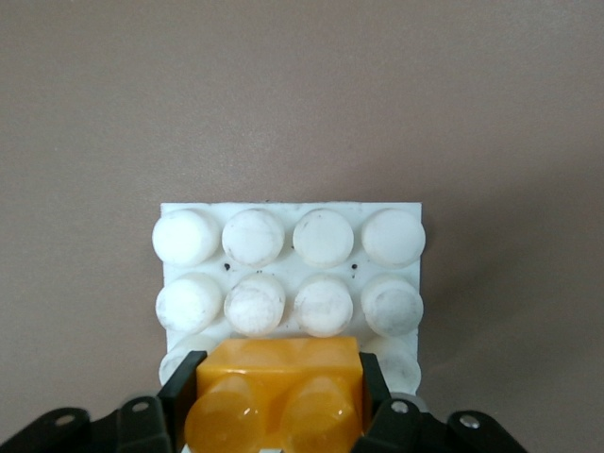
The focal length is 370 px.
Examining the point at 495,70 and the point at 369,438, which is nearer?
the point at 369,438

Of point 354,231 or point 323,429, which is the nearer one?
point 323,429

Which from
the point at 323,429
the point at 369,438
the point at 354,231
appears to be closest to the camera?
the point at 369,438

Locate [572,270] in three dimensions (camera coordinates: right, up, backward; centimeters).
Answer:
(13.6, -2.0, -18.4)

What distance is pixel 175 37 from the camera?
0.586 feet

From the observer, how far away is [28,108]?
18.3 centimetres

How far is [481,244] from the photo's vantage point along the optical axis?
0.184 m

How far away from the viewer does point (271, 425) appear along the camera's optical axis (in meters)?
0.130

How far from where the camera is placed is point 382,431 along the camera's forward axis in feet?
0.318

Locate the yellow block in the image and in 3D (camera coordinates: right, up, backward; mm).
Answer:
(280, 387), at (-9, -57, -132)

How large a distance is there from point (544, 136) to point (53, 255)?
10.12 inches

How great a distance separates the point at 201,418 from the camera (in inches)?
4.64

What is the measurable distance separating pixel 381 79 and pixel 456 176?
60 mm

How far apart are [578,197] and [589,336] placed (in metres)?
0.072

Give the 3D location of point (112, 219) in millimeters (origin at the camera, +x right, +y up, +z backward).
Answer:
(-99, 6, -188)

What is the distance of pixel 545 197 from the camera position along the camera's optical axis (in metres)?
0.181

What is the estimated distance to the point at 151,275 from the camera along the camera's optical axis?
0.191 m

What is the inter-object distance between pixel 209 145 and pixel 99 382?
5.56 inches
